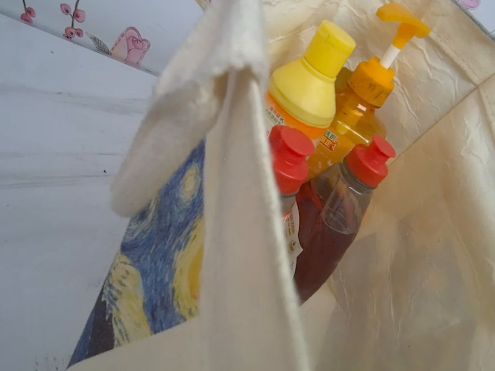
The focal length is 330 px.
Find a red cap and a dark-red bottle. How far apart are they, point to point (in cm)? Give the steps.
Red cap: at (366, 160), depth ≈ 21.7 cm
Dark-red bottle: at (334, 198), depth ≈ 23.2 cm
Difference across the image ≈ 3.0 cm
Depth difference = 23.2 − 21.7 = 1.5 cm
Distance = √(difference across the image² + depth difference²) = √(3.0² + 1.5²) = 3.4 cm
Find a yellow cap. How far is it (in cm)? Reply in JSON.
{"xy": [301, 87], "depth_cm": 21.5}
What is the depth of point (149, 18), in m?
0.50
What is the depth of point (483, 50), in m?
0.24
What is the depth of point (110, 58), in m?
0.49
